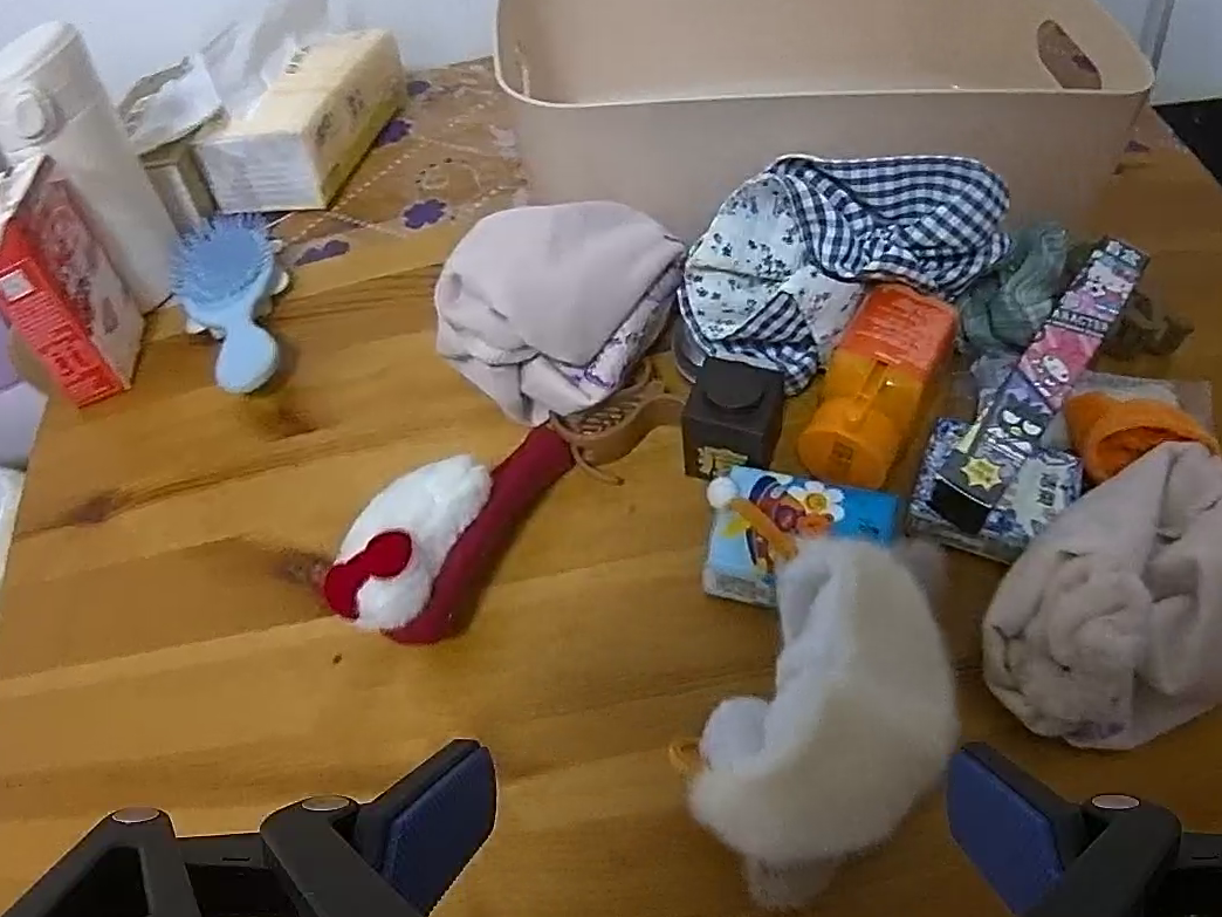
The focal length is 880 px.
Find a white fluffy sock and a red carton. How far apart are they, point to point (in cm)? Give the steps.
White fluffy sock: pixel (844, 706), depth ~ 24.0 cm
Red carton: pixel (54, 296), depth ~ 33.9 cm
Difference across the image ~ 41.6 cm
Depth difference = 33.9 - 24.0 = 9.9 cm
Total distance = sqrt(difference across the image**2 + depth difference**2) = sqrt(41.6**2 + 9.9**2) = 42.8 cm
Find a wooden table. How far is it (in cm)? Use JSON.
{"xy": [259, 671], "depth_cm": 32.1}
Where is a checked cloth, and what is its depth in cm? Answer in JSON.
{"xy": [844, 250], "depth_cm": 30.4}
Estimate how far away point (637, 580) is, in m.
0.333
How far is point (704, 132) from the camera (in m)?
0.309
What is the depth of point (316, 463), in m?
0.364
